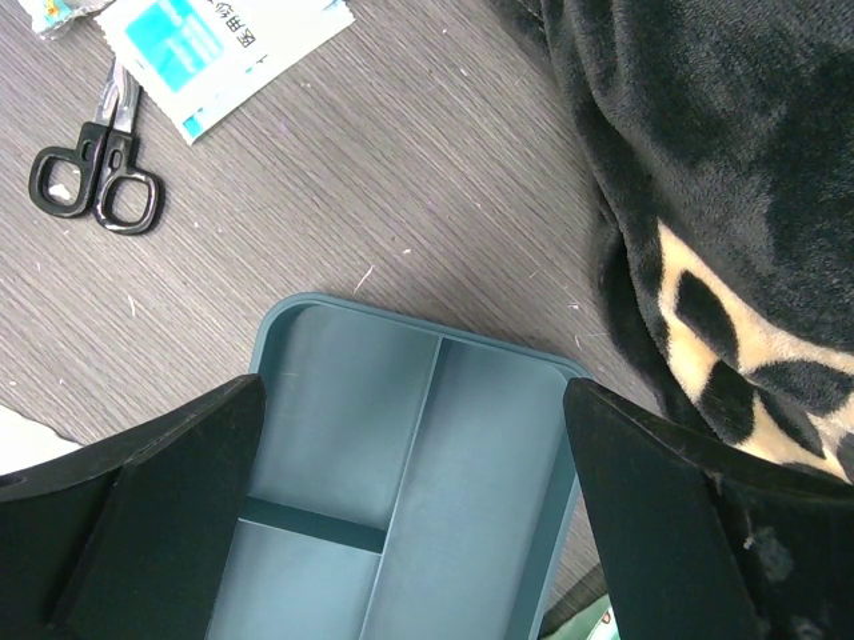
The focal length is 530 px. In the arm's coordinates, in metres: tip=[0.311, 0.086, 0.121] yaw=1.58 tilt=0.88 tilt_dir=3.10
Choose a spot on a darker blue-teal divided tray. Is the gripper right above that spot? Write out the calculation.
Darker blue-teal divided tray: at (414, 490)
Spot straight below the gripper: (403, 362)
Error right in the picture ≈ 0.004 m
Error up in the picture ≈ -0.064 m
Picture right, in the arm's axes = (cos(yaw), sin(yaw)) = (cos(1.58), sin(1.58)) = (-0.009, 1.000)
Picture up, in the arm's axes = (-sin(yaw), cos(yaw)) = (-1.000, -0.009)
Move = error right * picture right + error up * picture up = 0.004 * (-0.009, 1.000) + (-0.064) * (-1.000, -0.009) = (0.064, 0.005) m
Target = tip + move = (0.311, 0.086) + (0.064, 0.005) = (0.375, 0.091) m
Distance to move = sqrt(0.064^2 + 0.005^2) = 0.064 m
Lined up (within 0.02 m)? 0.064 >= 0.02, so no
